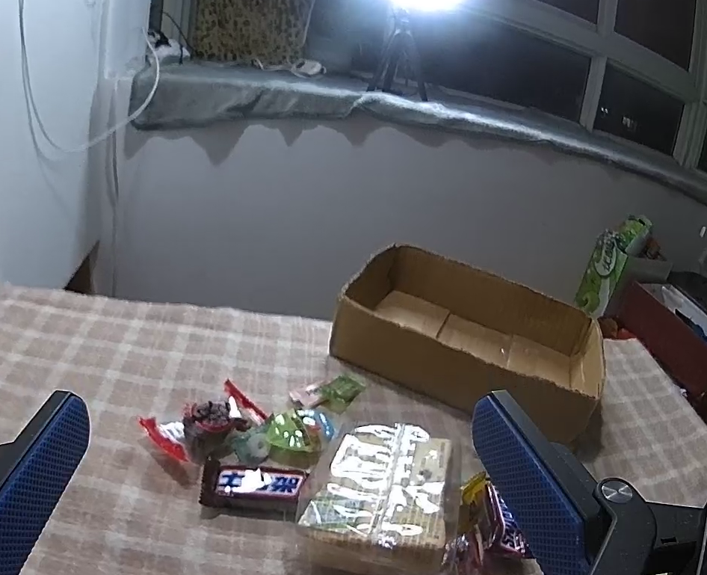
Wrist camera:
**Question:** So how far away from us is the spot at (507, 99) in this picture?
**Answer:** 156.2 cm

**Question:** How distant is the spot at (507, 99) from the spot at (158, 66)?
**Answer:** 131.1 cm

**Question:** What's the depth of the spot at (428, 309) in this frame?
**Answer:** 53.4 cm

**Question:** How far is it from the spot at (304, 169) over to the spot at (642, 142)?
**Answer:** 176.6 cm

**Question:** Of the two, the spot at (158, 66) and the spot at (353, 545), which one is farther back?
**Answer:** the spot at (158, 66)

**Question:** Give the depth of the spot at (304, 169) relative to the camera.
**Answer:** 81.0 cm

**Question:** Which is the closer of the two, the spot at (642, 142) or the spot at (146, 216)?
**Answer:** the spot at (146, 216)

